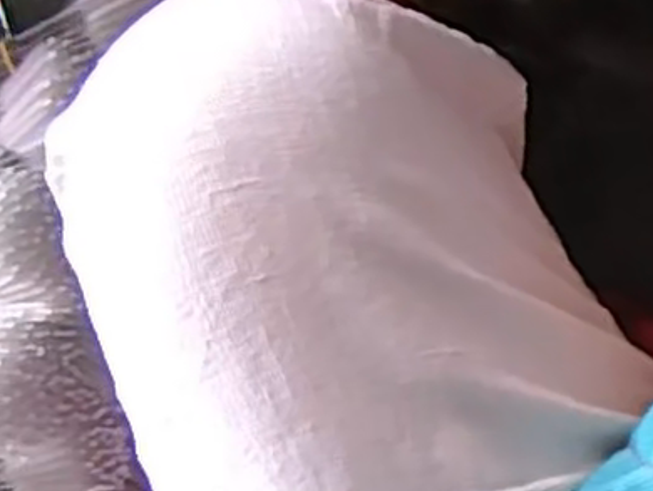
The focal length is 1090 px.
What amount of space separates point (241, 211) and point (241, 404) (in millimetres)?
48

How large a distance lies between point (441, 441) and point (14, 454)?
39.2 centimetres

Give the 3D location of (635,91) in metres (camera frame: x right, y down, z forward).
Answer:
(0.247, -0.123, 0.851)

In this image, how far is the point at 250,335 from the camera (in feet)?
0.877

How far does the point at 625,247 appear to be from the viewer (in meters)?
0.863

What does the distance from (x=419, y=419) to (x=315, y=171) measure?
6.6cm

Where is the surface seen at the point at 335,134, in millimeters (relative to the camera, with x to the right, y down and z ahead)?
(2, -27, 268)

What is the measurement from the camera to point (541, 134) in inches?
32.18

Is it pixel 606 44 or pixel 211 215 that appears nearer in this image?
pixel 211 215

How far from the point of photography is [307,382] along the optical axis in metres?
0.269

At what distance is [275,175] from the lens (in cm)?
26.1

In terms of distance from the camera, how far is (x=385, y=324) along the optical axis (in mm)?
269

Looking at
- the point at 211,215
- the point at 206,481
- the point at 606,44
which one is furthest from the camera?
the point at 606,44

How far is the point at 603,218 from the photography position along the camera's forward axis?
2.797 ft

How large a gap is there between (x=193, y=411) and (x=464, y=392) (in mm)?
68

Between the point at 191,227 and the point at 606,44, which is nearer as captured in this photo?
the point at 191,227

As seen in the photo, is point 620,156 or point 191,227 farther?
point 620,156

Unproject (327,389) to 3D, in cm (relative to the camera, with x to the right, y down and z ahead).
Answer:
(0.1, 3.4, 26.9)

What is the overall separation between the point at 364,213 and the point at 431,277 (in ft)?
0.078

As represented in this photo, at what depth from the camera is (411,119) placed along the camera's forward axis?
0.283 meters

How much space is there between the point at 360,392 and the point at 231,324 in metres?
0.035

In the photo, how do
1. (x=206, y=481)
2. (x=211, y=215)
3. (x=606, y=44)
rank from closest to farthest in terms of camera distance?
1. (x=211, y=215)
2. (x=206, y=481)
3. (x=606, y=44)

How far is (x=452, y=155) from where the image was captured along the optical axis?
0.293 metres
